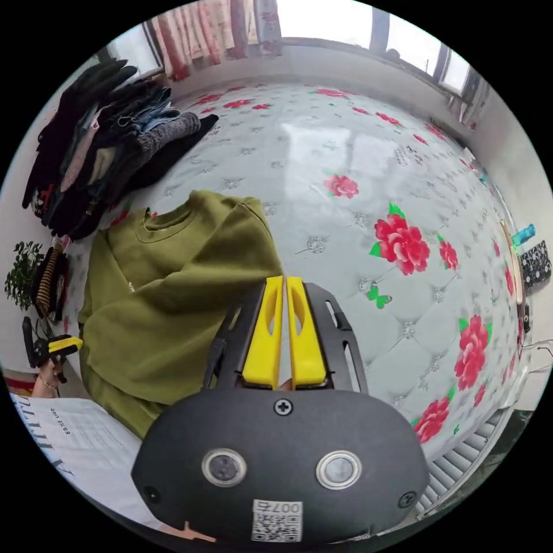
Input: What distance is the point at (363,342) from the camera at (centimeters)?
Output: About 24.4cm
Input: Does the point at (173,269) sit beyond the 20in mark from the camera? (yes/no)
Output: No
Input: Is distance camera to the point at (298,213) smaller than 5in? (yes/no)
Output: No
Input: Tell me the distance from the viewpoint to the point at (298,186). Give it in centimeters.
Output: About 33.2cm
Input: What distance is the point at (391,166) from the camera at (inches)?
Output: About 13.7in
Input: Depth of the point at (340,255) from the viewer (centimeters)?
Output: About 28.5cm
